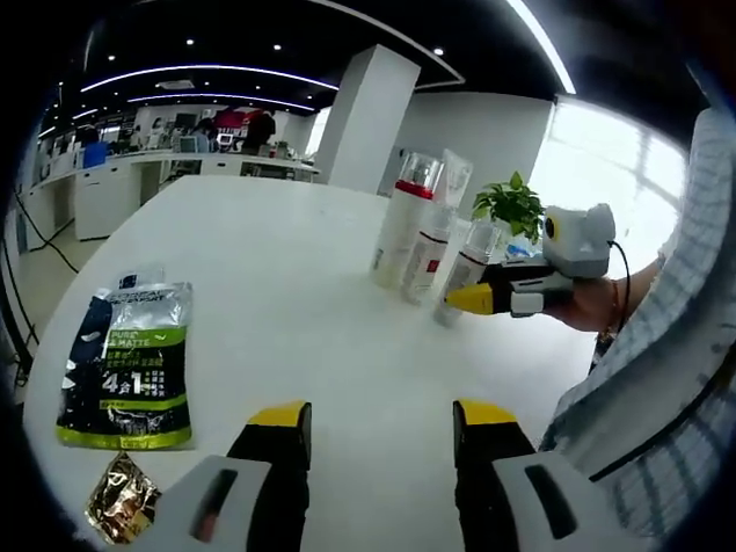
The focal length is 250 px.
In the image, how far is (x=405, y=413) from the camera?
14.0cm

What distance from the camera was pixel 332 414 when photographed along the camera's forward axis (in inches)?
4.98

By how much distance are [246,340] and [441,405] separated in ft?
0.486

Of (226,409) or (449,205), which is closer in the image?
(226,409)

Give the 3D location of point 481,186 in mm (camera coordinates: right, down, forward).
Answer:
(1208, -987, 2315)

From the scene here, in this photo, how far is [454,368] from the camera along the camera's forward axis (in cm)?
19.2

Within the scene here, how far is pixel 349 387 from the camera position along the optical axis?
149 millimetres

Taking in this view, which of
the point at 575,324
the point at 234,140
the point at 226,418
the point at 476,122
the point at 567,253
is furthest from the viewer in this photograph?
the point at 234,140

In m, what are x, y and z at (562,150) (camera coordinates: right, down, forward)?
(1.799, -1.232, 1.523)

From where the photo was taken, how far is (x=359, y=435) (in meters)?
0.118

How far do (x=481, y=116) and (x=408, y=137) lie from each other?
119.2 centimetres

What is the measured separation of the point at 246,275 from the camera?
0.233 metres

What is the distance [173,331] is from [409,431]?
180mm

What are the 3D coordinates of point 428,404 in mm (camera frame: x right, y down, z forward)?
(42, 89, 151)

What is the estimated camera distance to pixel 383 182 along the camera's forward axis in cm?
338.5

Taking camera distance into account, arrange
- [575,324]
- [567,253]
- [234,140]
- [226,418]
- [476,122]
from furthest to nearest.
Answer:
[234,140], [476,122], [575,324], [567,253], [226,418]

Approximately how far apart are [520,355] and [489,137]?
279.3cm

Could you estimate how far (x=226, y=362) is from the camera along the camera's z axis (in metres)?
0.134

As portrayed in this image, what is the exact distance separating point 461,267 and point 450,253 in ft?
1.059

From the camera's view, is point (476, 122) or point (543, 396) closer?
point (543, 396)

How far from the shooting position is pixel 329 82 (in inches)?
132.00

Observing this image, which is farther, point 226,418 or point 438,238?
point 438,238

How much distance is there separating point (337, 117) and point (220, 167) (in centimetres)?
148.1
